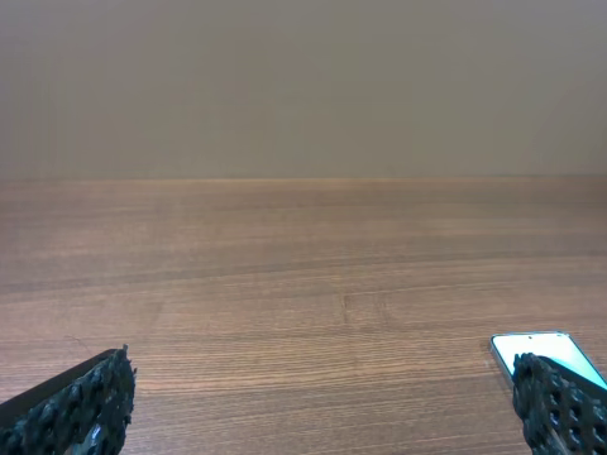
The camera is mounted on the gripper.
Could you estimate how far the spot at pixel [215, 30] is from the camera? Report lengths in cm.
Maybe 52.4 cm.
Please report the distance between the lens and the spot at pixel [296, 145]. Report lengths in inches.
Somewhere near 24.0 in.
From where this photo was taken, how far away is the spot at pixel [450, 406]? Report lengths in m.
I'd estimate 0.283 m.
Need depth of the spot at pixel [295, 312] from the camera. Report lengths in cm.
Estimated at 36.9 cm.
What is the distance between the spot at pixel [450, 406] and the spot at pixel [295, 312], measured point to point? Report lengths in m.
It comes to 0.150 m.
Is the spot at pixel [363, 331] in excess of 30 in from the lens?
no
